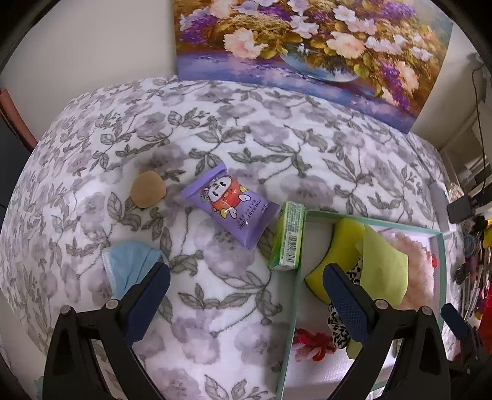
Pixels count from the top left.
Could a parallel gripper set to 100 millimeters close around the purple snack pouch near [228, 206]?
yep

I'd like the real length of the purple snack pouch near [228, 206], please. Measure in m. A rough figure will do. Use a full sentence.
Based on the photo, the length of the purple snack pouch near [228, 206] is estimated at 0.10 meters.

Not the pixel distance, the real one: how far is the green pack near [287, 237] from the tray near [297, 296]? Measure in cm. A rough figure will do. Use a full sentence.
The vector from the green pack near [287, 237] to the tray near [297, 296] has a length of 6 centimeters.

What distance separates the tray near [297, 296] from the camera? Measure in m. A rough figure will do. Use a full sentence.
Measured from the camera, the tray near [297, 296] is 0.17 meters away.

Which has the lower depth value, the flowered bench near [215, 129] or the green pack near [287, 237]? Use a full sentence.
Between the flowered bench near [215, 129] and the green pack near [287, 237], the one that comes first in depth is the green pack.

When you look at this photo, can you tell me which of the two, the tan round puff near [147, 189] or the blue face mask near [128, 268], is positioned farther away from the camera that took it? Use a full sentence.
Between the tan round puff near [147, 189] and the blue face mask near [128, 268], the more distant from the lens is the tan round puff.

